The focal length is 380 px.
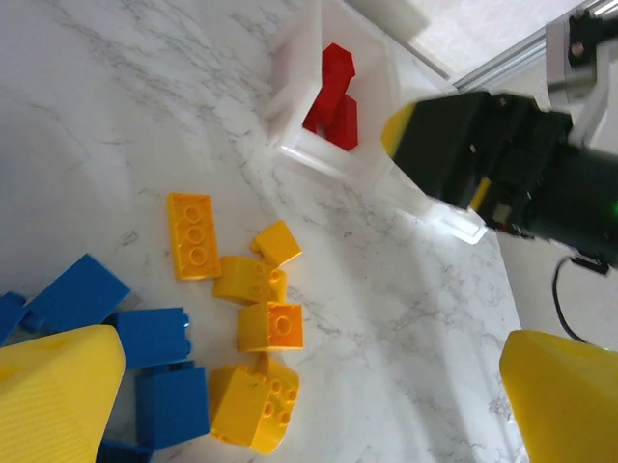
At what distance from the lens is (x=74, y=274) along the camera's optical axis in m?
0.198

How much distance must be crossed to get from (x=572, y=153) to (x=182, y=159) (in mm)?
261

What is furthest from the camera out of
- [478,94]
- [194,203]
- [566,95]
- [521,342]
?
[194,203]

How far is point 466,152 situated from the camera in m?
0.196

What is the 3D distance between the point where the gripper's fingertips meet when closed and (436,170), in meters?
0.138

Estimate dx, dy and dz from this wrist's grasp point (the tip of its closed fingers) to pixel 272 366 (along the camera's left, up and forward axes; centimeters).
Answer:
(2.7, -7.0, 18.1)

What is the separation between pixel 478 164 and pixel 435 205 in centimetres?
27.8

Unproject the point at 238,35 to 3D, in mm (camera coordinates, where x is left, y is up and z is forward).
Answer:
(72, 203, 390)

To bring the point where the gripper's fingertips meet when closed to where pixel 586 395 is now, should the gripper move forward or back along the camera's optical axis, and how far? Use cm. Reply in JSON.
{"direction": "back", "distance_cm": 2.4}

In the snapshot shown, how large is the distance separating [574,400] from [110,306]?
0.207 meters

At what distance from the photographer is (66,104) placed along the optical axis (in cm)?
25.3

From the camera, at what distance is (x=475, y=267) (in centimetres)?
59.5

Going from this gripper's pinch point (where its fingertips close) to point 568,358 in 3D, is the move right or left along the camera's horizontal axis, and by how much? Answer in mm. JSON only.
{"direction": "right", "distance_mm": 53}

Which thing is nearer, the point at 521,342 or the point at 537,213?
the point at 521,342

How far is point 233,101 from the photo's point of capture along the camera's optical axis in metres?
0.357

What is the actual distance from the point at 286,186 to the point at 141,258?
15.8 centimetres

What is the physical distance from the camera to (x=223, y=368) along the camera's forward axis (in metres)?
0.253

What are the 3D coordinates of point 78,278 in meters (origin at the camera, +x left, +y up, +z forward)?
(0.122, -0.026, 0.199)

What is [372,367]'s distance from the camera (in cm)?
37.1

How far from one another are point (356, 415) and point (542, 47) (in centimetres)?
76.3

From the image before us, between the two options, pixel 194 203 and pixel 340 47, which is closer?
pixel 194 203

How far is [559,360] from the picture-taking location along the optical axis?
78 millimetres

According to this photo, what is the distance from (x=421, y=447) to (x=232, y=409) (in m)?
0.247

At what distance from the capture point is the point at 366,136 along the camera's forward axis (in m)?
0.419

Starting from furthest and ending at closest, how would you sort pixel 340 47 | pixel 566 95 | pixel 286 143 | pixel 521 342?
1. pixel 340 47
2. pixel 286 143
3. pixel 566 95
4. pixel 521 342

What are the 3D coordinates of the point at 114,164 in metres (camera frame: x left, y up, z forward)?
(0.135, 0.046, 0.263)

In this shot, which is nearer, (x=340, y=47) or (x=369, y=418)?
(x=369, y=418)
